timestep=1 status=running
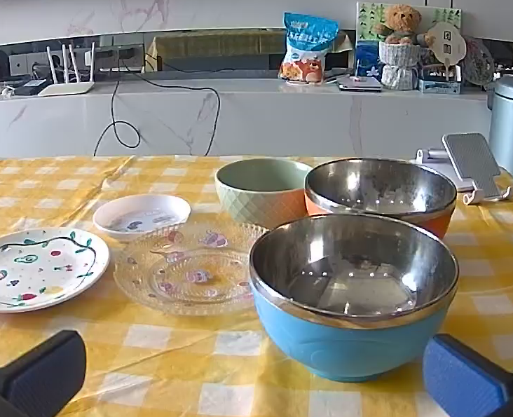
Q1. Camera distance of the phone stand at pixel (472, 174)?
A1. 21.7 inches

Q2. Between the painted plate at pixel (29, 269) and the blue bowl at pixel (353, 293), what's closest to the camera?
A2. the blue bowl

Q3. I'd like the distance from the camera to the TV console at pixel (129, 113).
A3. 65.2 inches

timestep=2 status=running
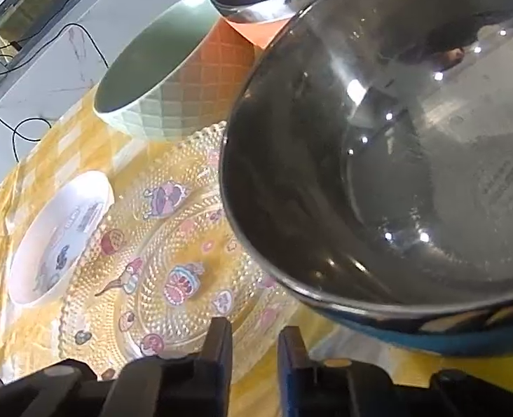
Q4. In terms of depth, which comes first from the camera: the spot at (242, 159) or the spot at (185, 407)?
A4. the spot at (185, 407)

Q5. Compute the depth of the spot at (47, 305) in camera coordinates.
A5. 11.2 inches

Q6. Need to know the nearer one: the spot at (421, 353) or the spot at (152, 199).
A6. the spot at (421, 353)

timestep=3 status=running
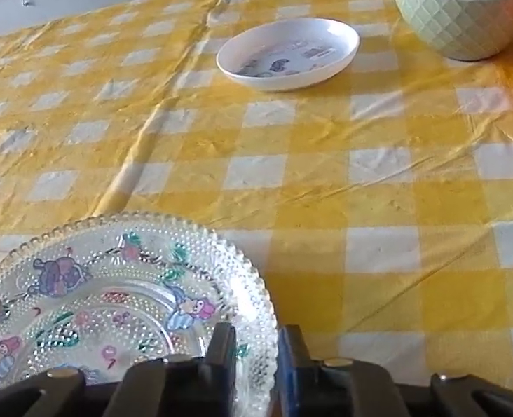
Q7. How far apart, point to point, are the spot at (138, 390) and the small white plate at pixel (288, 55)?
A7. 11.7 inches

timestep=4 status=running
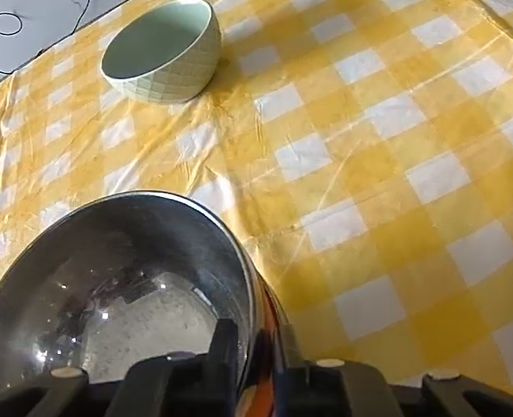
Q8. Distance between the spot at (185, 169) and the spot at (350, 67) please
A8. 5.2 inches

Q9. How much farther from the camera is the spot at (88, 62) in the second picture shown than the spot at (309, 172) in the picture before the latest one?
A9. 43.8 inches

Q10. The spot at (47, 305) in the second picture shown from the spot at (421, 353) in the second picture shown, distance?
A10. 8.7 inches

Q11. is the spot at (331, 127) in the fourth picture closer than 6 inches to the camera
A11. no

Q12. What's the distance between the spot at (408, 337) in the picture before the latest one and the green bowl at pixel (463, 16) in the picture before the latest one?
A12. 7.5 inches

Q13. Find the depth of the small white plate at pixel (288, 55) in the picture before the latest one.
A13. 13.5 inches

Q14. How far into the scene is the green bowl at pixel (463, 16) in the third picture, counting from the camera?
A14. 10.5 inches

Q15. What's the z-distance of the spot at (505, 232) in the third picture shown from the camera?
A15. 7.8 inches

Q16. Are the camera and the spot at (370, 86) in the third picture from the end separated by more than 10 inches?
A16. no

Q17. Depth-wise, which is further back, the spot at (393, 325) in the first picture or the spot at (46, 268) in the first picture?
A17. the spot at (46, 268) in the first picture

